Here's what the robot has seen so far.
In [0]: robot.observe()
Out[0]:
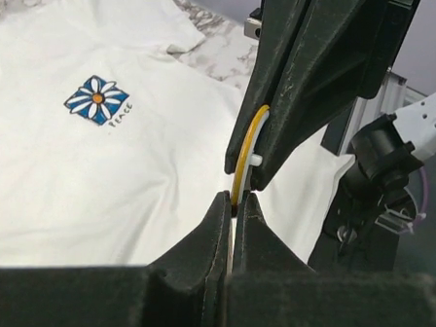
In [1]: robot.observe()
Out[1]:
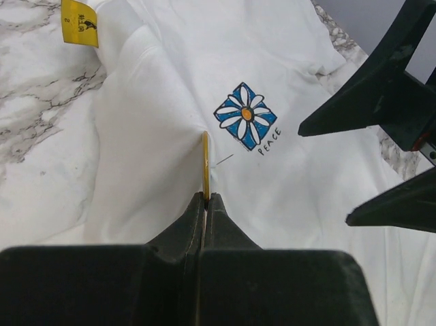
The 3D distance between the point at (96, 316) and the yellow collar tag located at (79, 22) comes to 274 mm.
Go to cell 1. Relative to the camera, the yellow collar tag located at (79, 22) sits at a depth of 233 mm.
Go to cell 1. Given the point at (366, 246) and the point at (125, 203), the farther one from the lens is the point at (366, 246).
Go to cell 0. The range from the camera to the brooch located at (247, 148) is 134 mm.
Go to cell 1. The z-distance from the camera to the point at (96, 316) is 28 mm.
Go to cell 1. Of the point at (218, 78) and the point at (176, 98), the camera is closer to the point at (176, 98).
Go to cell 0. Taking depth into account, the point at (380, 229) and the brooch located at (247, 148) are 497 mm apart.
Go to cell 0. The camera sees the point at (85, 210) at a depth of 502 mm.
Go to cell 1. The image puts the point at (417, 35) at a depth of 185 mm.
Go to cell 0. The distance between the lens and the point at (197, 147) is 582 mm.
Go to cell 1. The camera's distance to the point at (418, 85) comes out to 197 mm.
